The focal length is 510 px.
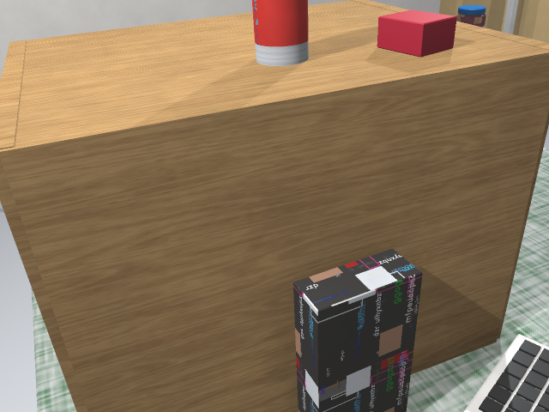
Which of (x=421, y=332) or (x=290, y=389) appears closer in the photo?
(x=290, y=389)

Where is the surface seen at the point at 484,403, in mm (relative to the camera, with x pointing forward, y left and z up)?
(473, -192, -181)

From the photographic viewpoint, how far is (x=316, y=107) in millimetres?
345

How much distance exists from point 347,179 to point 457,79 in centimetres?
10.9

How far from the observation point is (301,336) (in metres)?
0.402

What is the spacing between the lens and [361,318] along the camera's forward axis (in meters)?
0.383

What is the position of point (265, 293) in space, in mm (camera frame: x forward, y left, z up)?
(403, 7, -69)

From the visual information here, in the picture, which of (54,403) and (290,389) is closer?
(290,389)

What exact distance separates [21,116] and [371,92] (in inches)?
9.18

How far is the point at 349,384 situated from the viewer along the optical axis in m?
0.413

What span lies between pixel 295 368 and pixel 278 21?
292mm

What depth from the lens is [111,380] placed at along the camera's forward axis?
0.385 metres

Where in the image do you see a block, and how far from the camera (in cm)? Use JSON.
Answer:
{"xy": [416, 33], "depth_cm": 40.2}

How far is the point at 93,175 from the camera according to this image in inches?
12.15

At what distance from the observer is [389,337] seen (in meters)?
0.409

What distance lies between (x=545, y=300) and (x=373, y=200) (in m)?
0.344

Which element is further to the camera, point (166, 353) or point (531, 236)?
point (531, 236)

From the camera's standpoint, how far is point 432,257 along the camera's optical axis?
18.03 inches
